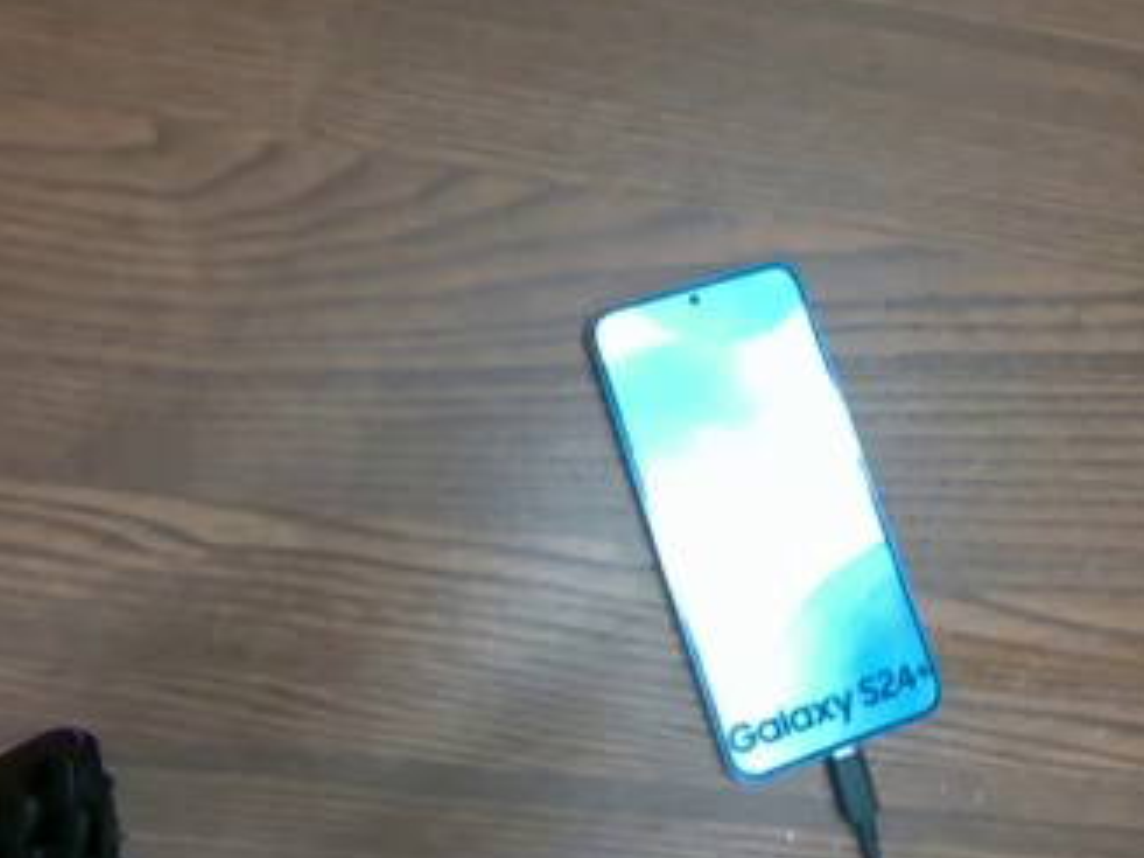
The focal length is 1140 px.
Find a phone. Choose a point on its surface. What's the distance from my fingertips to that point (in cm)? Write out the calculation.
Where the fingertips would meet: pixel (652, 793), depth ≈ 9.5 cm
Phone: pixel (743, 453), depth ≈ 37.5 cm
Ahead = object depth - fingertip depth = 37.5 - 9.5 = 28.0 cm
Right of the fingertips ≈ 2.7 cm
Down from the fingertips ≈ -1.3 cm
Distance = sqrt(ahead^2 + right^2 + down^2) = sqrt(28.0^2 + 2.7^2 + (-1.3)^2) = 28.2 cm
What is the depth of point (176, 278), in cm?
36.4
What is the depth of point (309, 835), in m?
0.34
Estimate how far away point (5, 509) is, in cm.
34.3
